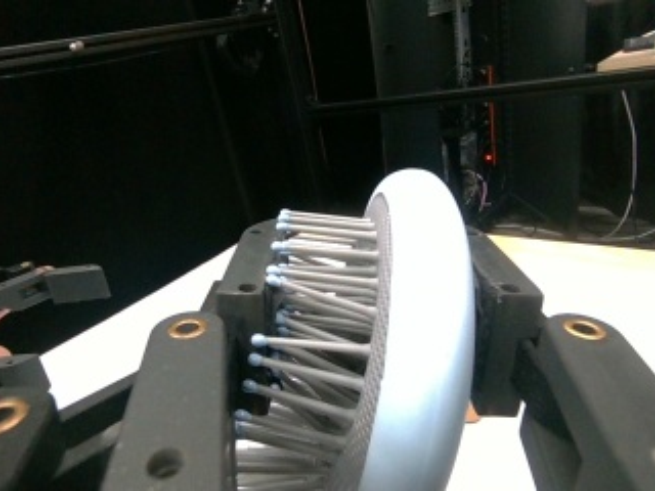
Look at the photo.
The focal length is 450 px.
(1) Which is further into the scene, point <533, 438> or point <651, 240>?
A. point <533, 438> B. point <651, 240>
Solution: B
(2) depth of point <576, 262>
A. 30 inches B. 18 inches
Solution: B
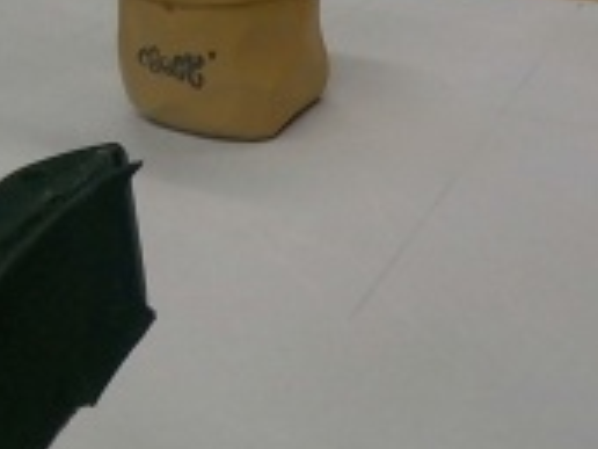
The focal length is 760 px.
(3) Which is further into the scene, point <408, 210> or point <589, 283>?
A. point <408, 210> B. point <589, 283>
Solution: A
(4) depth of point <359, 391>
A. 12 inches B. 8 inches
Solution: B
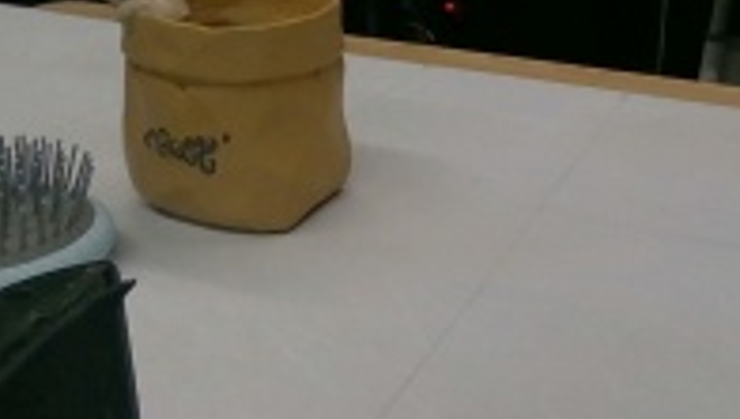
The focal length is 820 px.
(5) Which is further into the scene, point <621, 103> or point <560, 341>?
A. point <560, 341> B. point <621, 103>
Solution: B
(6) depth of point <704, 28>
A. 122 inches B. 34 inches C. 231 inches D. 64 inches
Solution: D
